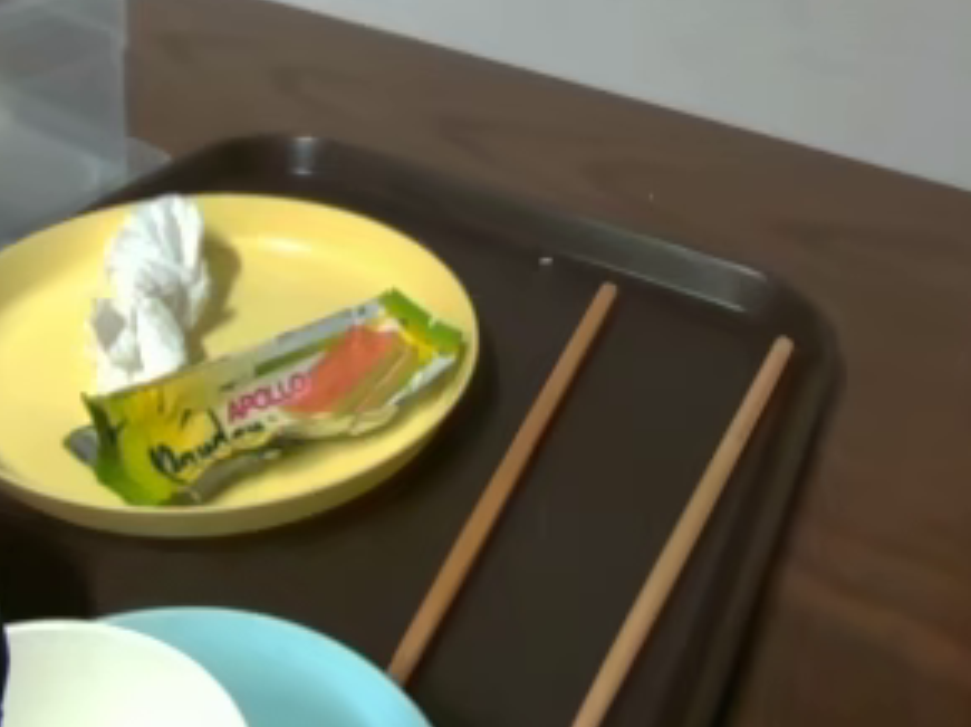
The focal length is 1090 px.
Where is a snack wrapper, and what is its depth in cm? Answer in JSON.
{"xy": [195, 427], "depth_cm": 34.0}
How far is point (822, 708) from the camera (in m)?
0.29
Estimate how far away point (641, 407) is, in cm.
39.1
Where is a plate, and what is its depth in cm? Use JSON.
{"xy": [306, 256], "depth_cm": 44.3}
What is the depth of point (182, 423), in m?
0.34
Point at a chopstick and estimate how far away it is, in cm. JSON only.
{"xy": [694, 520], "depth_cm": 34.2}
